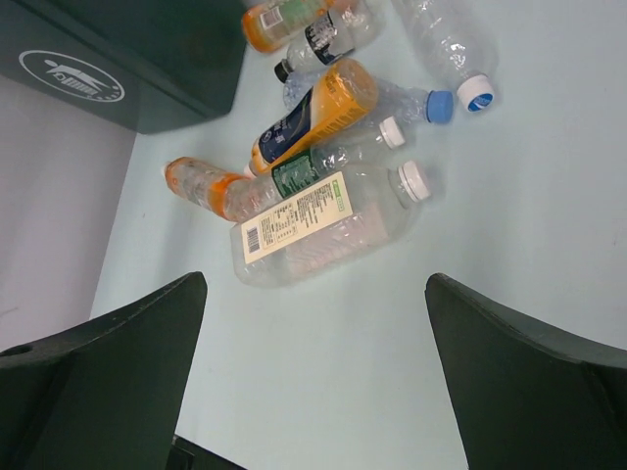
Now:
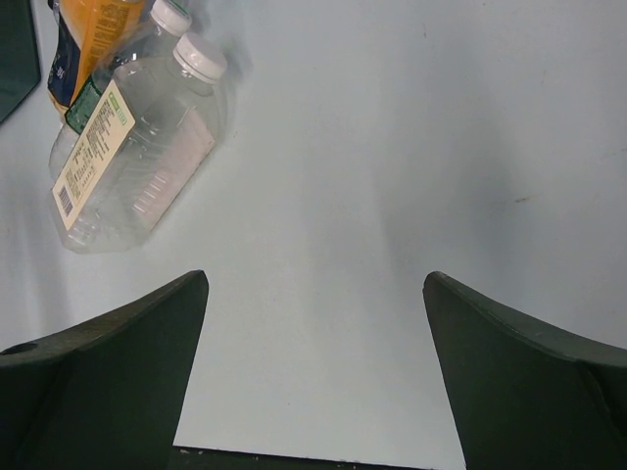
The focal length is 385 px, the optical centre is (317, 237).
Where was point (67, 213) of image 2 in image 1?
[251, 250]
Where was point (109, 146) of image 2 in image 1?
[318, 220]
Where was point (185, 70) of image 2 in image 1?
[402, 185]
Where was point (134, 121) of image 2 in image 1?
[351, 213]
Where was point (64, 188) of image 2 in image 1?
[255, 229]
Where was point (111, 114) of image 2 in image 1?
[330, 196]
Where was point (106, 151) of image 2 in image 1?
[314, 222]
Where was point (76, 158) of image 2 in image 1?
[279, 213]
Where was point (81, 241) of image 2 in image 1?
[250, 274]
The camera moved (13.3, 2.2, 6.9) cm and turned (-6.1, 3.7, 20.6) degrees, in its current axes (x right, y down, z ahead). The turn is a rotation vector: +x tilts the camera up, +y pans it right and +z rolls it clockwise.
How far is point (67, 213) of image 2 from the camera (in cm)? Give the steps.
Match in image 1: (251, 250)
Lens distortion: small
With the camera's turn undone = (251, 250) rotated by (6.1, -3.7, -20.6) degrees = (227, 237)
Disparity in x = 227 - 67 = 160 px
Pixels from centre = 227 - 317 = -90 px
Depth = (focal length × move right - pixels from centre × move ahead) / disparity = (385 × 13.3 - (-90) × 6.9) / 160 = (5120.5 - (-621)) / 160 = 5741.5 / 160 = 35.9 cm
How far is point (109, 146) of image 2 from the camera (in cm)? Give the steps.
Match in image 1: (318, 220)
Lens distortion: small
With the camera's turn undone = (318, 220) rotated by (6.1, -3.7, -20.6) degrees = (280, 185)
Disparity in x = 280 - 109 = 171 px
Pixels from centre = 280 - 317 = -37 px
Depth = (focal length × move right - pixels from centre × move ahead) / disparity = (385 × 13.3 - (-37) × 6.9) / 171 = (5120.5 - (-255.3)) / 171 = 5375.8 / 171 = 31.4 cm
